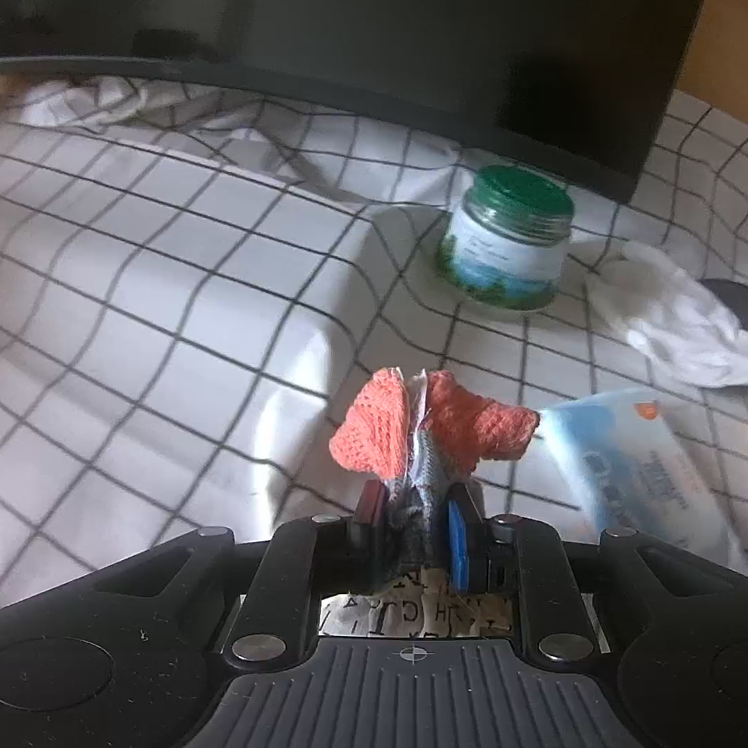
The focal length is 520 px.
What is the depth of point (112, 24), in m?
0.302
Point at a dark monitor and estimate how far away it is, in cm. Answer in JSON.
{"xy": [531, 37], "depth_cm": 26.8}
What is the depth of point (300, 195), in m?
0.288
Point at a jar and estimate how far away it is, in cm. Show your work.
Position in the image: (504, 245)
Edges: (451, 216), (564, 259)
Apparent size = sqrt((564 - 451)^2 + (259 - 216)^2) = 121 px
True size: about 7.4 cm
Distance = focal length * true size / apparent size = 520 * 7.4 / 121 = 31.8 cm
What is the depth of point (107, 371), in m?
0.220
